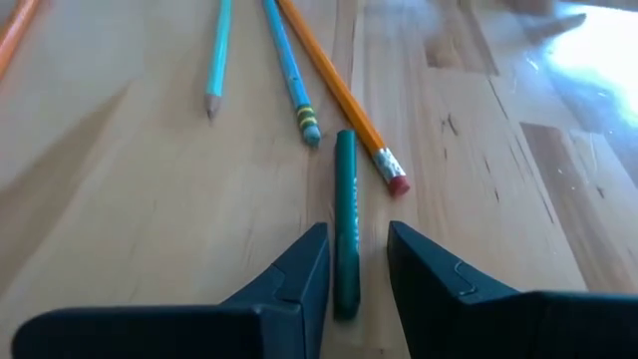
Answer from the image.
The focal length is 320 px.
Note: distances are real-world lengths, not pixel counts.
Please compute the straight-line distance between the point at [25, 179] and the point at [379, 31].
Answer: 15.1 cm
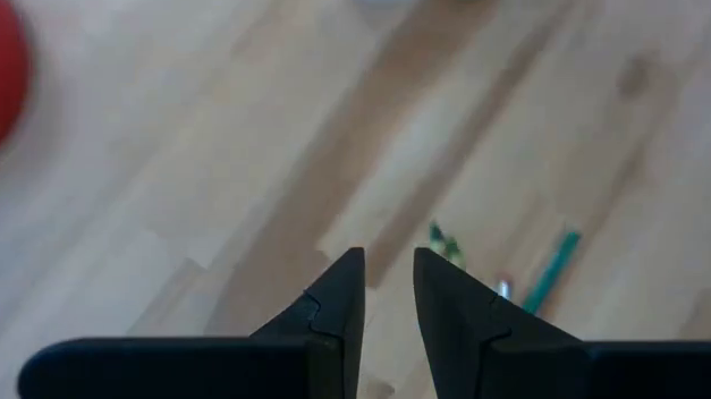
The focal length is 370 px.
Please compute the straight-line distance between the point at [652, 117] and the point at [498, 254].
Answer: 15.2 cm
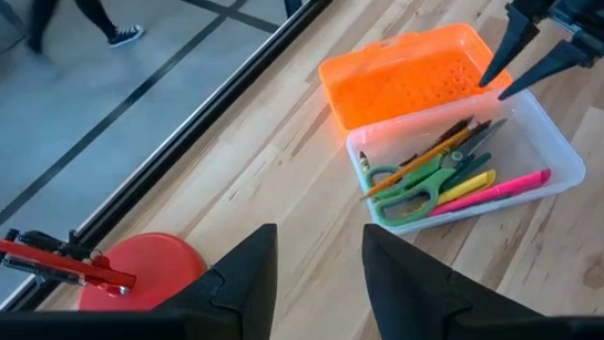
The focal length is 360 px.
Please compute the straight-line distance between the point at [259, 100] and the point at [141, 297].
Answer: 30.9 cm
